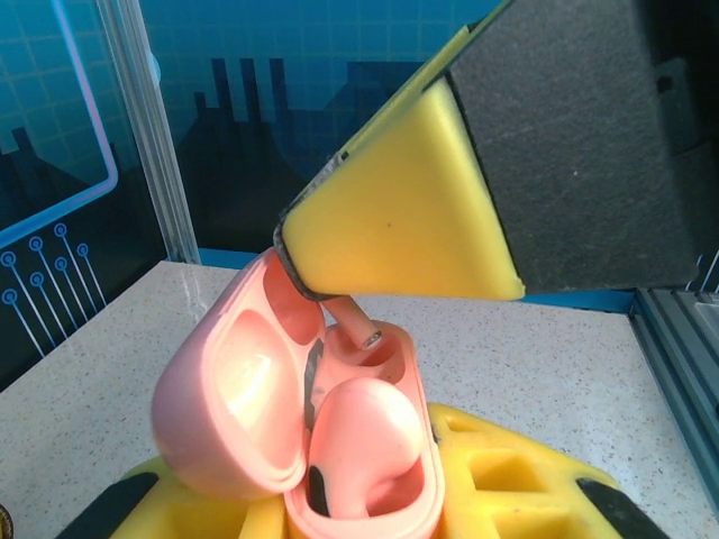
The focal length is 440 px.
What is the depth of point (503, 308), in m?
0.590
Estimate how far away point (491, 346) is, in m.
0.527
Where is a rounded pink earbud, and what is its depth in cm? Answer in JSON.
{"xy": [365, 442], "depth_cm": 5.5}
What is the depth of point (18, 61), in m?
0.476
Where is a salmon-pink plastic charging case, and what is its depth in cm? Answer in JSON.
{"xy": [261, 328], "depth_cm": 6.9}
